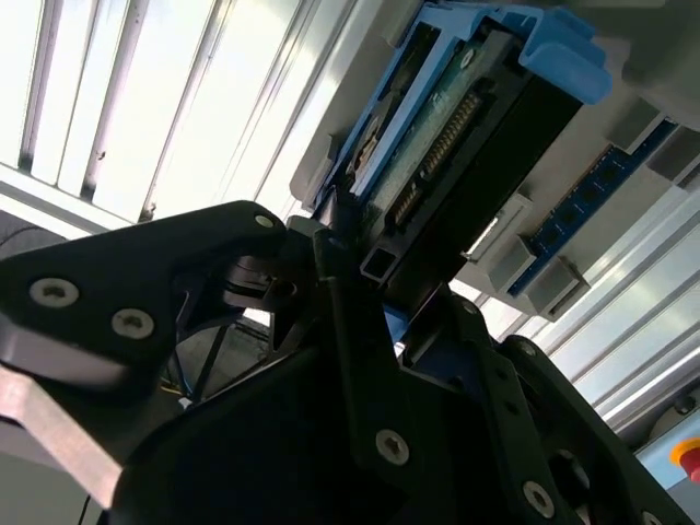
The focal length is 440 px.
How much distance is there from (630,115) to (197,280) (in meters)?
0.258

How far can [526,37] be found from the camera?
0.095 m

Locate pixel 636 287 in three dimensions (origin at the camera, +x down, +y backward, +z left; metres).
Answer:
(0.020, -0.317, -0.213)

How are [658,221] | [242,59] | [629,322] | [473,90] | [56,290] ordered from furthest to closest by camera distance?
[629,322] → [658,221] → [242,59] → [473,90] → [56,290]

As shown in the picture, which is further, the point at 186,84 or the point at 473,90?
the point at 186,84

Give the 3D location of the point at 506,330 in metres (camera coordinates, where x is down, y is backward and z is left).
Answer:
(0.056, -0.343, -0.126)

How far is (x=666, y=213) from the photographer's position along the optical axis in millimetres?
286

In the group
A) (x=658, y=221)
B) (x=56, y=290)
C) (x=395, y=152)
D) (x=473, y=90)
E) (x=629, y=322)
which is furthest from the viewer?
(x=629, y=322)

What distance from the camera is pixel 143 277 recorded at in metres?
0.077

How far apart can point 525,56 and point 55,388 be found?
3.99 inches

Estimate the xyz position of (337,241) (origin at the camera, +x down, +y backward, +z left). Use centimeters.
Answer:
(-0.5, -11.8, 0.3)

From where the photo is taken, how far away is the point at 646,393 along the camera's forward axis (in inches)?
14.67

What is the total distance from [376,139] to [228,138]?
0.444 ft

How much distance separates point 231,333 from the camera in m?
1.443

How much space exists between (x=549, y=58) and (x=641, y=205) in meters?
0.241

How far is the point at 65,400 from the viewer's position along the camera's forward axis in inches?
2.42

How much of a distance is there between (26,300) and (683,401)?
18.07 inches

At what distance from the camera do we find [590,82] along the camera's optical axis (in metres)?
0.087

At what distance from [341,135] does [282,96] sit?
0.135ft

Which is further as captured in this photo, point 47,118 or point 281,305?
point 47,118

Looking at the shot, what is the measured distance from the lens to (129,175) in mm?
284

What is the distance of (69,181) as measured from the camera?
0.939ft

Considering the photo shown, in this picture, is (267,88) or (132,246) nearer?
(132,246)
